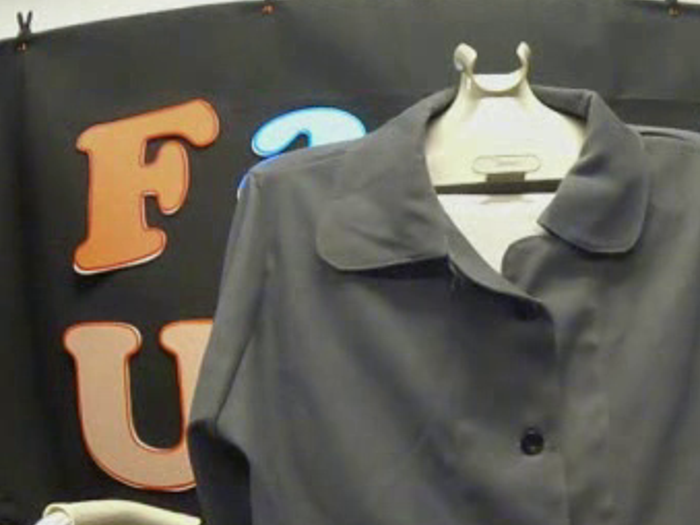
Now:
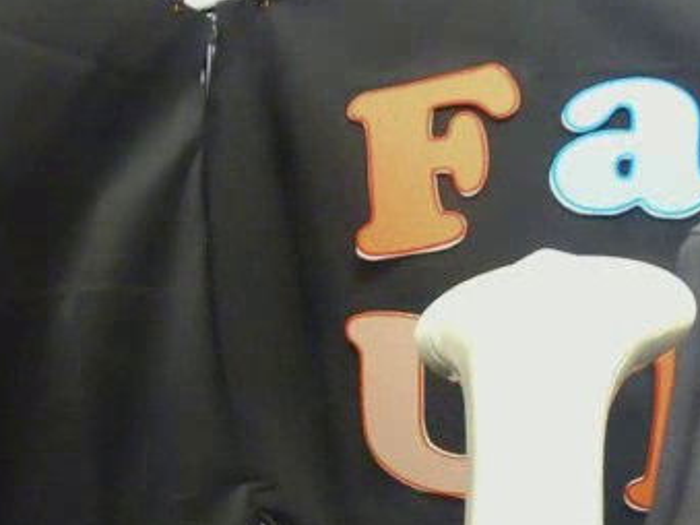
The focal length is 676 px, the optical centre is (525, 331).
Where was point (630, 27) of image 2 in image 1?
[318, 65]
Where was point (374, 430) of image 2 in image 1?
[90, 432]
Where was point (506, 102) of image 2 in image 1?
[207, 132]
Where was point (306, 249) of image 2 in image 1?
[34, 268]
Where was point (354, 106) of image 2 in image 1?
[83, 138]
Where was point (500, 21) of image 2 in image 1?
[210, 62]
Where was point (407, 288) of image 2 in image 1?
[116, 298]
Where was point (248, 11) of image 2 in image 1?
[7, 53]
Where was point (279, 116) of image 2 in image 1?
[22, 149]
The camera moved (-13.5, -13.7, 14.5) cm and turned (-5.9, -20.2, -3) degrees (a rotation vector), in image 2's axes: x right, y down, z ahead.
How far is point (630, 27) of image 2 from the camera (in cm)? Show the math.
In image 1: (318, 65)
Lens distortion: too large to triangulate
Depth ≈ 103.0 cm
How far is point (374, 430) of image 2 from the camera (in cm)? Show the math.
In image 1: (90, 432)
Lens distortion: too large to triangulate
Depth ≈ 112.7 cm
